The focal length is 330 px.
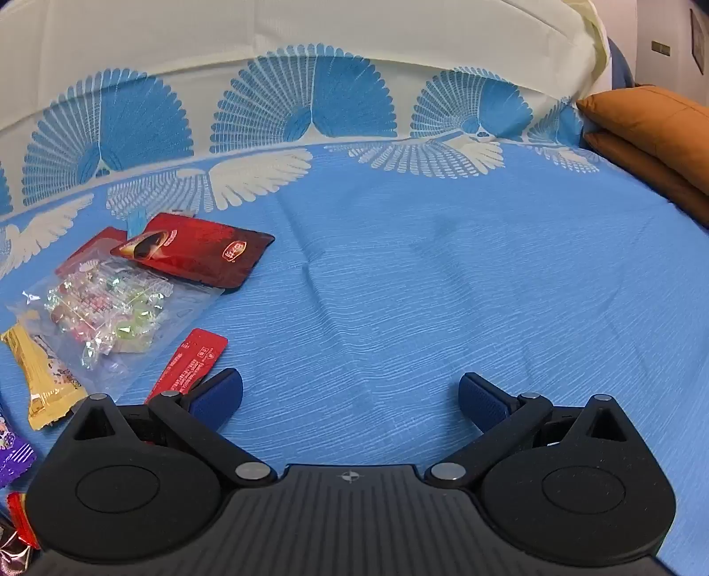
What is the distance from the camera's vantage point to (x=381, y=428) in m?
0.123

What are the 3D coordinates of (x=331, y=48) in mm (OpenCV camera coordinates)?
(-29, -347, 368)

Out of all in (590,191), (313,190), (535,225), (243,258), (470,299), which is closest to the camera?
(470,299)

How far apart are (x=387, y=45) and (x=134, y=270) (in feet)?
1.497

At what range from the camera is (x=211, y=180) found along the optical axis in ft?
1.086

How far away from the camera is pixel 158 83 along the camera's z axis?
0.306m

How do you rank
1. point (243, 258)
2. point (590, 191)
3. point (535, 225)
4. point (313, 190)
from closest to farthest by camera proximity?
point (243, 258)
point (535, 225)
point (313, 190)
point (590, 191)

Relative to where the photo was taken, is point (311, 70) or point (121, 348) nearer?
point (121, 348)

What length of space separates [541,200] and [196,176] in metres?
0.391

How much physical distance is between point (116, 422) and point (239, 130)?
1.350 feet

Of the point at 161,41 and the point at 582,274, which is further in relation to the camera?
the point at 161,41

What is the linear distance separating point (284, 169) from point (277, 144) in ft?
0.287

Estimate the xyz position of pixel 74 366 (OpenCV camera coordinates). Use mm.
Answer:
(-153, 38, 133)

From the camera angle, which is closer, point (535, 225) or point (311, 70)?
point (535, 225)

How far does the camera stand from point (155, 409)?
0.076 meters

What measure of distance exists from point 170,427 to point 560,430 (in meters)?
0.104

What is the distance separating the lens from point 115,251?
0.640 ft

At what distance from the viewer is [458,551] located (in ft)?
0.120

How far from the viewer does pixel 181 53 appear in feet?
0.980

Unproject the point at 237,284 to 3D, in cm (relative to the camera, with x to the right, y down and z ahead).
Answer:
(-6.7, -0.7, 18.9)

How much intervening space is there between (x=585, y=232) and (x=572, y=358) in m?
0.182

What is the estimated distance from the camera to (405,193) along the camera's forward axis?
30.2 centimetres

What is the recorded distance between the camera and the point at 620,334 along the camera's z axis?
0.159m
